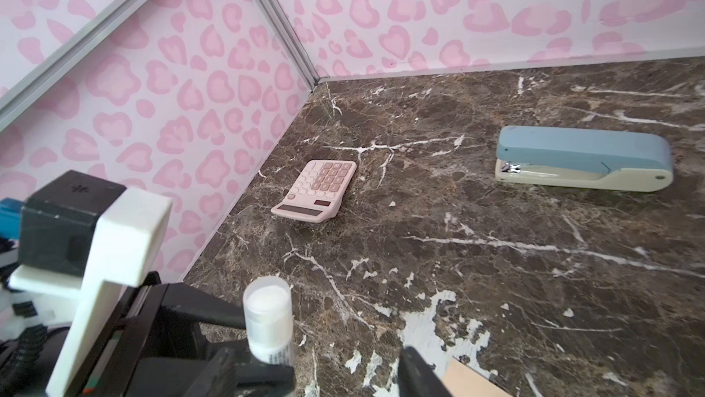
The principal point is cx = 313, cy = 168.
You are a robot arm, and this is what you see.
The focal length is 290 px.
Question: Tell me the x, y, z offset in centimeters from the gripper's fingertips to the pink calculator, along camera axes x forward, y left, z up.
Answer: (42.0, 0.2, 0.6)

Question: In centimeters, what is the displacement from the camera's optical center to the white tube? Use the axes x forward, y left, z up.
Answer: (15.5, 2.5, -6.2)

